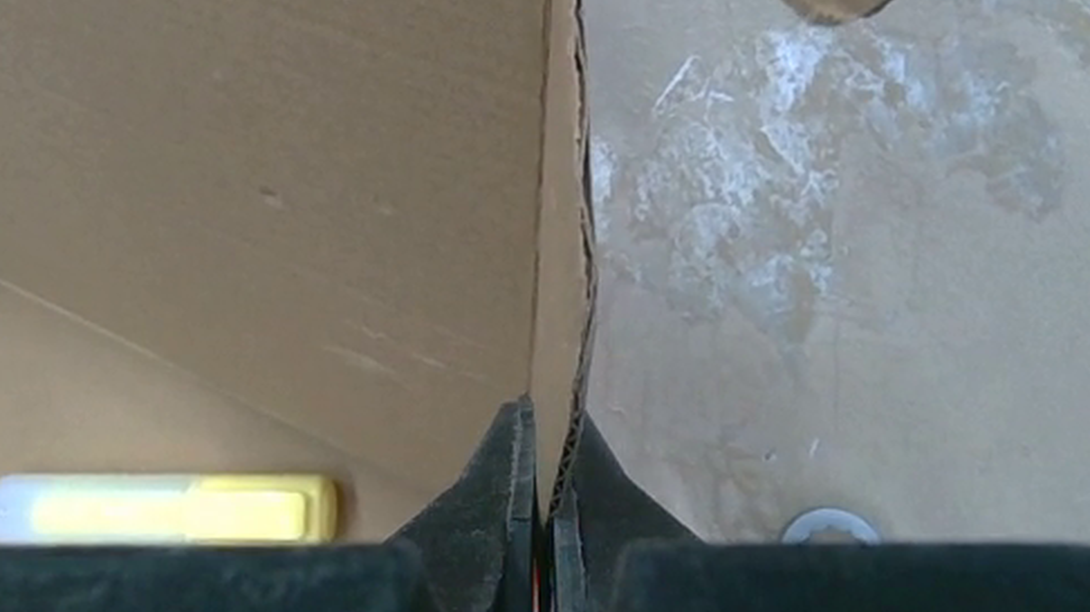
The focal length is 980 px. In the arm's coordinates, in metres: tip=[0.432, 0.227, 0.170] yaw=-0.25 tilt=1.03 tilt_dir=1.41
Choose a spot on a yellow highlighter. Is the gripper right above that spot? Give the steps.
Yellow highlighter: at (68, 507)
Where the gripper would land: (629, 414)
Error right in the image: about -0.180 m
Error up in the image: about -0.030 m
Image right, in the arm's axes = (cos(yaw), sin(yaw)) = (cos(-0.25), sin(-0.25)) = (0.969, -0.247)
Image up, in the arm's axes = (-sin(yaw), cos(yaw)) = (0.247, 0.969)
Move = error right * image right + error up * image up = -0.180 * (0.969, -0.247) + (-0.030) * (0.247, 0.969) = (-0.182, 0.015) m
Goal = tip + move = (0.432, 0.227) + (-0.182, 0.015) = (0.250, 0.242) m
Length of the move = sqrt((-0.182)^2 + 0.015^2) = 0.183 m
Lined up (within 0.02 m)? 0.183 >= 0.02, so no
